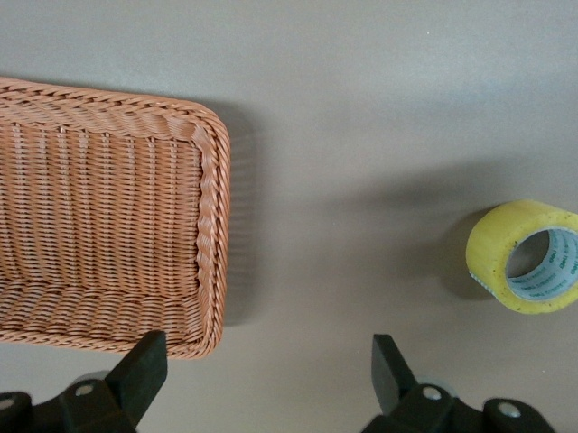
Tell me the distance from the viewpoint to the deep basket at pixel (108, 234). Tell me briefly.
That's 36.9 centimetres.

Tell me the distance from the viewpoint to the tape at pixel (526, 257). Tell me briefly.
That's 39.2 centimetres.

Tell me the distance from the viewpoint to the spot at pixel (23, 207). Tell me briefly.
That's 35.9 centimetres.

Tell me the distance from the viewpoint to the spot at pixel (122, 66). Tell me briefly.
That's 32.4 centimetres.

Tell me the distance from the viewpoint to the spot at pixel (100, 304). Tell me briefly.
That's 37.7 centimetres.

